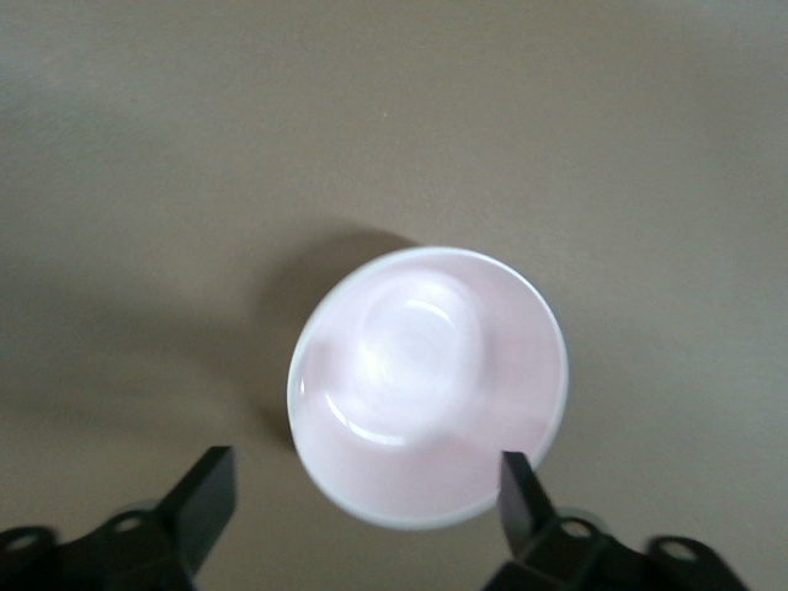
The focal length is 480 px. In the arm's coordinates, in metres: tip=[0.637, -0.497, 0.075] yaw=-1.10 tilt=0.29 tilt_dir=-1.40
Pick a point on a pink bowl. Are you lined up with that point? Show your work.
Pink bowl: pixel (425, 383)
Where the gripper would land: (343, 422)
Error right in the image ≈ 0.041 m
Error up in the image ≈ 0.010 m
Image right, in the arm's axes = (cos(yaw), sin(yaw)) = (cos(-1.10), sin(-1.10)) = (0.454, -0.891)
Image up, in the arm's axes = (-sin(yaw), cos(yaw)) = (0.891, 0.454)
Move = error right · image right + error up · image up = 0.041 · (0.454, -0.891) + 0.010 · (0.891, 0.454) = (0.028, -0.032) m
Goal = tip + move = (0.637, -0.497) + (0.028, -0.032) = (0.665, -0.529) m
Distance to move = √(0.028² + (-0.032)²) = 0.043 m
Lined up (within 0.02 m)? 0.043 ≥ 0.02, so no
